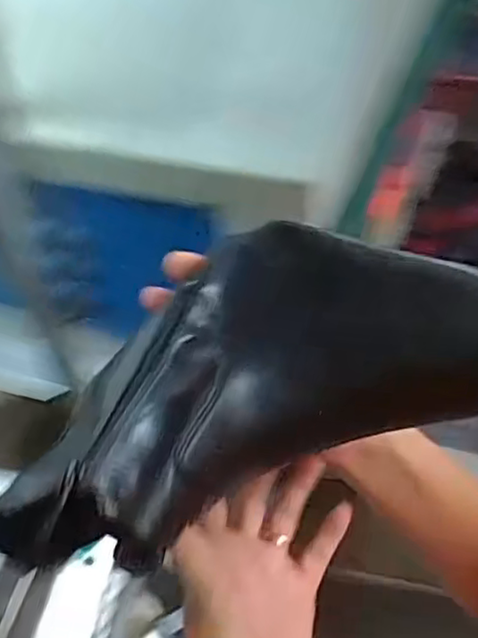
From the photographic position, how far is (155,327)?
0.32 meters

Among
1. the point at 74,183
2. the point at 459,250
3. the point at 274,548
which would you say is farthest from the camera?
the point at 459,250

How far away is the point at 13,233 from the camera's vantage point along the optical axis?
840 mm

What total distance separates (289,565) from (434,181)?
91.3cm

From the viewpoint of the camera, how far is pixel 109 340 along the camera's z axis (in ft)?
3.17

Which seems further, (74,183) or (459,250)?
(459,250)

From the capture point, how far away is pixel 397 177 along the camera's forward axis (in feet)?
3.76

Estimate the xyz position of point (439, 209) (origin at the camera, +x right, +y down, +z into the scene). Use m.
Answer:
(0.315, -0.170, 1.083)

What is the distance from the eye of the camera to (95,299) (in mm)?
918

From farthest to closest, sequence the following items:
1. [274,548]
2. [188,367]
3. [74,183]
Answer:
1. [74,183]
2. [274,548]
3. [188,367]

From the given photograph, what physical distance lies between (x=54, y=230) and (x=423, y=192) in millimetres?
604

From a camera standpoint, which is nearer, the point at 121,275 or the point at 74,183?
the point at 74,183

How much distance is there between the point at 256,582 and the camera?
13.21 inches

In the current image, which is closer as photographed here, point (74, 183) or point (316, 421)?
point (316, 421)

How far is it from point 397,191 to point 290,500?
839mm

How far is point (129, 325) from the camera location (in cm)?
94.9

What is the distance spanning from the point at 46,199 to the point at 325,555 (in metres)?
0.56

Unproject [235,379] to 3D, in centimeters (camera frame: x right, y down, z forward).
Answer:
(-0.2, 2.8, 31.1)

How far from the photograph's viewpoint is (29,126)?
0.71 m

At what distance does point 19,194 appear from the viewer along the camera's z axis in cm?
79.3

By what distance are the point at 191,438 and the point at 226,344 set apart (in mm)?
49

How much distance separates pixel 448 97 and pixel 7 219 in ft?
2.65

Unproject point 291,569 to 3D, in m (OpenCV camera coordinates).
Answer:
(0.029, 0.138, 0.366)
